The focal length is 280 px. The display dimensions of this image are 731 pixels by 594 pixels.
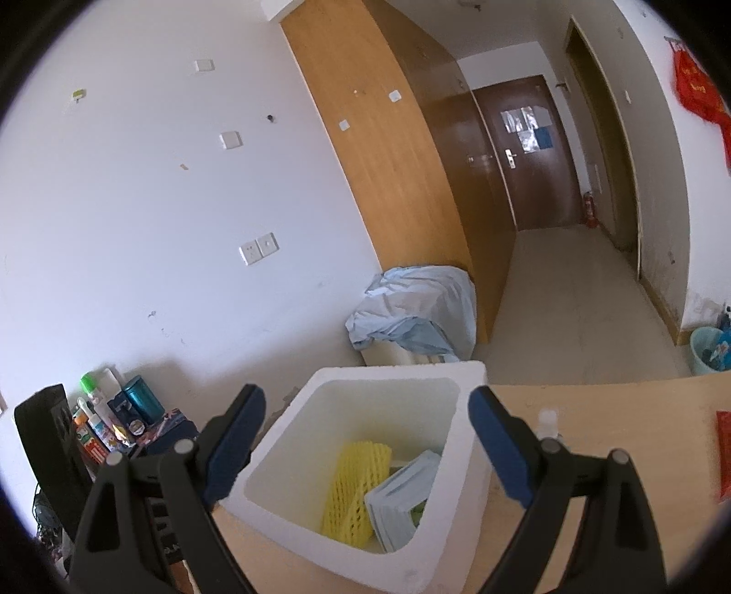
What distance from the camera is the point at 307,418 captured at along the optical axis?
24.7 centimetres

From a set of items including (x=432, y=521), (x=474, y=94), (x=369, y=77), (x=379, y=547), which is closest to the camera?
(x=432, y=521)

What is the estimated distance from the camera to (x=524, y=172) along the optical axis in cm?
282.9

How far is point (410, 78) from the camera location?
1.088 metres

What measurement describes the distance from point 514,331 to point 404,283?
0.784 meters

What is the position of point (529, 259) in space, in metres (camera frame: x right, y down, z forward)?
(1.610, -0.510, 2.402)

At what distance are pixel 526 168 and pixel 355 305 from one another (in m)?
3.005

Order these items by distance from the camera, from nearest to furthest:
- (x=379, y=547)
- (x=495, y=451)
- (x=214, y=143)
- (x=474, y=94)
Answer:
1. (x=495, y=451)
2. (x=379, y=547)
3. (x=214, y=143)
4. (x=474, y=94)

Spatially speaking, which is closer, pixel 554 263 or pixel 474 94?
pixel 554 263

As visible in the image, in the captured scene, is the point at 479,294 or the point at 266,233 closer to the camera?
the point at 266,233

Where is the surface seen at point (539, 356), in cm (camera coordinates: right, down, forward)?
(95.0, 24.8, 131.5)

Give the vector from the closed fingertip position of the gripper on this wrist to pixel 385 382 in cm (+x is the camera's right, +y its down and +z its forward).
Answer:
(1.6, 2.7, 11.6)

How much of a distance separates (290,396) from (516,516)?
111.7cm

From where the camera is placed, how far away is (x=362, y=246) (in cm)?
162.4

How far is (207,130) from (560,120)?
3659 mm

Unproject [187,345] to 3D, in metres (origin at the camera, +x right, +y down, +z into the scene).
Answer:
(-0.636, 0.120, 0.846)

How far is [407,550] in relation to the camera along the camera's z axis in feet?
0.326

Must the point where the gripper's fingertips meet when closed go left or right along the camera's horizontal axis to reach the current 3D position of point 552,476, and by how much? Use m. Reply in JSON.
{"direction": "right", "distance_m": 0.052}

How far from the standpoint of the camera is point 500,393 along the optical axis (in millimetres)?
360

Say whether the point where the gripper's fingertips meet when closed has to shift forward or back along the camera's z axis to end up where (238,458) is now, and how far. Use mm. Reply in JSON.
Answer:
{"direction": "back", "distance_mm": 49}

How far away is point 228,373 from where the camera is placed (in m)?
0.966

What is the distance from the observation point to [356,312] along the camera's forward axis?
1489mm

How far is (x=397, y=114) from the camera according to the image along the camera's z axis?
1178 mm

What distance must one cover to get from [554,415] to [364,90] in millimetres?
1629

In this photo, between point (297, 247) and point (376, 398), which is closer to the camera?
point (376, 398)

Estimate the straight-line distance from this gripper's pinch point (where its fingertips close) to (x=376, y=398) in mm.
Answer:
136

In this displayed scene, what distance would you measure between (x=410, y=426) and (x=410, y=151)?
139.3 centimetres
